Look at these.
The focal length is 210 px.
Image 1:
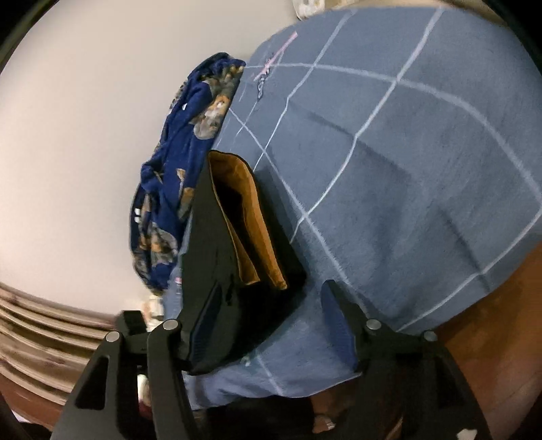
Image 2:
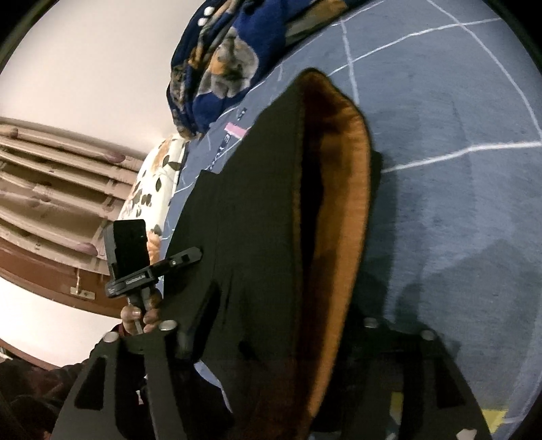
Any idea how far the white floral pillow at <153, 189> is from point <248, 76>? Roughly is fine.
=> Approx. 566 mm
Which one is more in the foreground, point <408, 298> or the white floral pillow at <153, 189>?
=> Point <408, 298>
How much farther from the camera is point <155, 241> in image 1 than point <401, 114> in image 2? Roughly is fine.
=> 492 mm
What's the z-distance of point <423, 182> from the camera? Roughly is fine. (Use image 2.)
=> Approx. 81 mm
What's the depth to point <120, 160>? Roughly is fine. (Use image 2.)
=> Approx. 893 mm
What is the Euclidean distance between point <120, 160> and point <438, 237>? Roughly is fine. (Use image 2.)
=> Approx. 1278 mm
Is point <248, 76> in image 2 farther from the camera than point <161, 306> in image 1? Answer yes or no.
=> No
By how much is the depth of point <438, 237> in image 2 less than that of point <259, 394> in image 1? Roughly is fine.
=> 94 mm
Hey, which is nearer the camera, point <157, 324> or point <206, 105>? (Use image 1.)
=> Point <206, 105>
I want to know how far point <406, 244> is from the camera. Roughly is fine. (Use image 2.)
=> Approx. 83 mm
